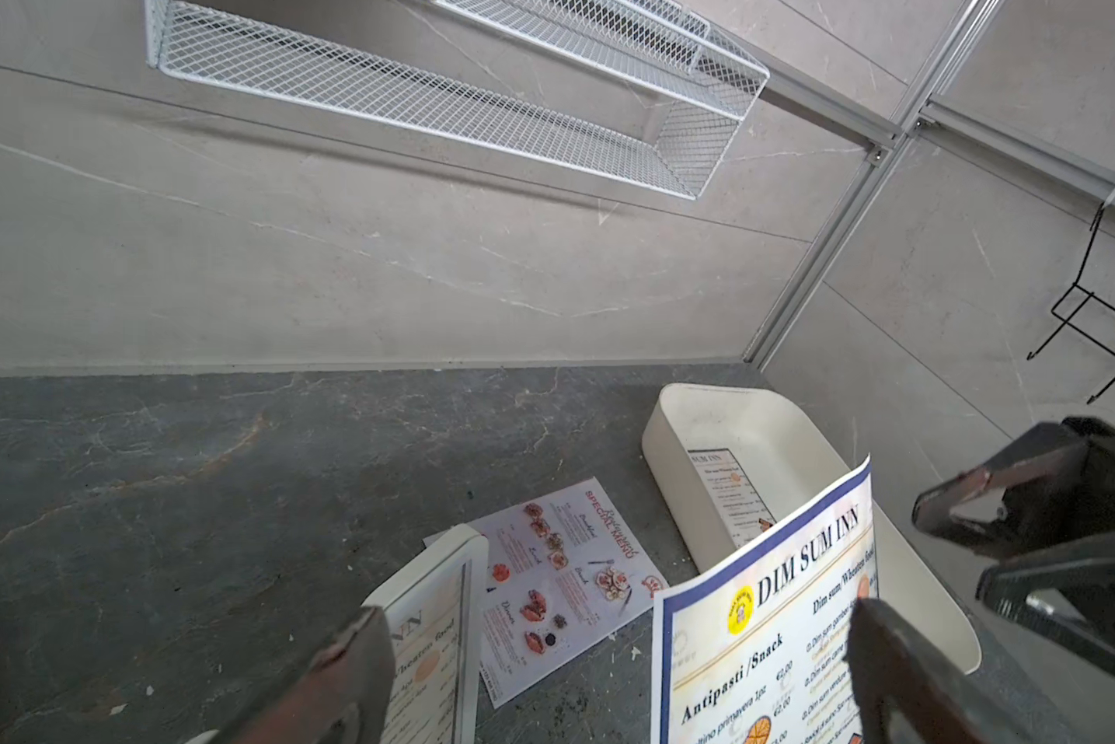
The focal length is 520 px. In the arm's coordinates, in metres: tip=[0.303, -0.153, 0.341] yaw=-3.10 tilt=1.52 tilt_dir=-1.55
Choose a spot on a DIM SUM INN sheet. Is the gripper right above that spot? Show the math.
DIM SUM INN sheet: pixel (752, 692)
Going straight down, the gripper lands: below the image
Gap right in the image ≈ 0.067 m
Gap up in the image ≈ 0.032 m
Image right, in the arm's axes = (cos(yaw), sin(yaw)) = (cos(-3.10), sin(-3.10)) = (-0.999, -0.042)
Image up, in the arm's axes = (-sin(yaw), cos(yaw)) = (0.042, -0.999)
Move = gap right × image right + gap up × image up = 0.067 × (-0.999, -0.042) + 0.032 × (0.042, -0.999) = (-0.066, -0.035) m
New position = tip + move = (0.303, -0.153) + (-0.066, -0.035) = (0.237, -0.188) m
Distance to move = √((-0.066)² + (-0.035)²) = 0.075 m
Lined up (within 0.02 m)? 0.075 ≥ 0.02, so no
